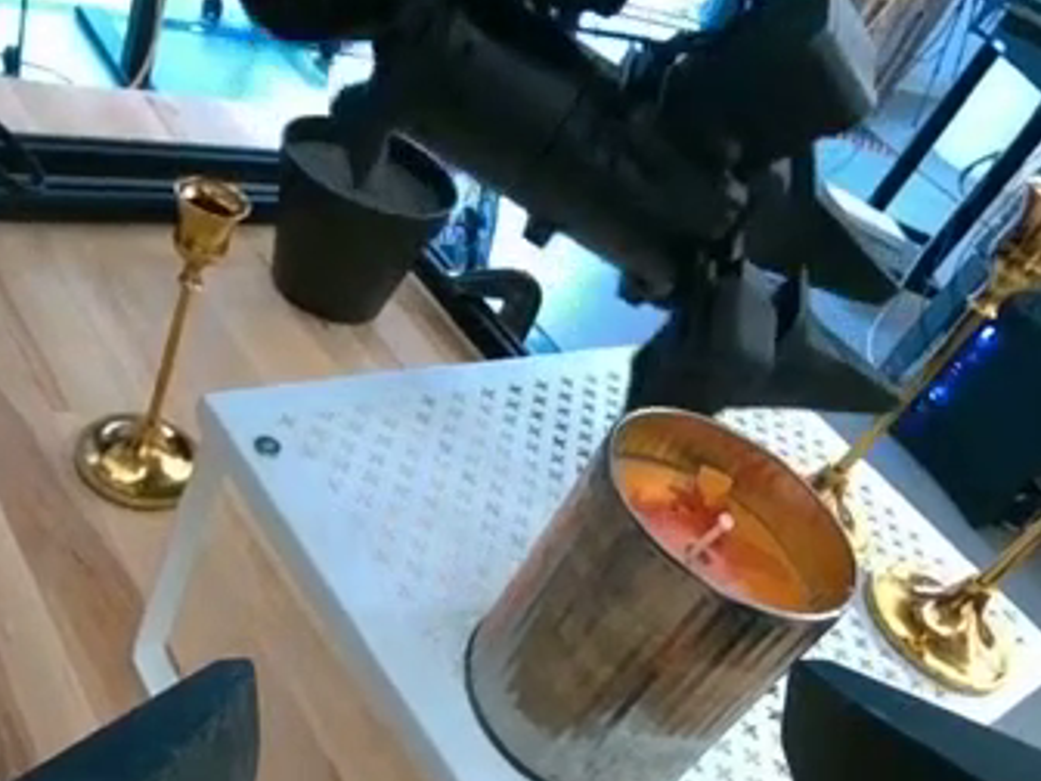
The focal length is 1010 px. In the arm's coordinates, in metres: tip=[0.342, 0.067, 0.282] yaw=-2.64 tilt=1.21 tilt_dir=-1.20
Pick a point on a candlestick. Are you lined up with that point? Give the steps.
Candlestick: at (934, 615)
Going straight down, the gripper lands: below the picture
Error right in the picture ≈ 0.249 m
Error up in the picture ≈ 0.209 m
Picture right, in the arm's axes = (cos(yaw), sin(yaw)) = (cos(-2.64), sin(-2.64)) = (-0.877, -0.481)
Picture up, in the arm's axes = (-sin(yaw), cos(yaw)) = (0.481, -0.877)
Move = error right * picture right + error up * picture up = 0.249 * (-0.877, -0.481) + 0.209 * (0.481, -0.877) = (-0.118, -0.303) m
Goal = tip + move = (0.342, 0.067) + (-0.118, -0.303) = (0.224, -0.236) m
Distance to move = sqrt((-0.118)^2 + (-0.303)^2) = 0.325 m
Lined up (within 0.02 m)? 0.325 >= 0.02, so no
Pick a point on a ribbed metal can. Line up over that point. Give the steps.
Ribbed metal can: at (624, 661)
Going straight down, the gripper lands: below the picture
Error right in the picture ≈ 0.069 m
Error up in the picture ≈ 0.096 m
Picture right, in the arm's axes = (cos(yaw), sin(yaw)) = (cos(-2.64), sin(-2.64)) = (-0.877, -0.481)
Picture up, in the arm's axes = (-sin(yaw), cos(yaw)) = (0.481, -0.877)
Move = error right * picture right + error up * picture up = 0.069 * (-0.877, -0.481) + 0.096 * (0.481, -0.877) = (-0.014, -0.117) m
Goal = tip + move = (0.342, 0.067) + (-0.014, -0.117) = (0.328, -0.050) m
Distance to move = sqrt((-0.014)^2 + (-0.117)^2) = 0.118 m
Already lined up (within 0.02 m)? 0.118 >= 0.02, so no
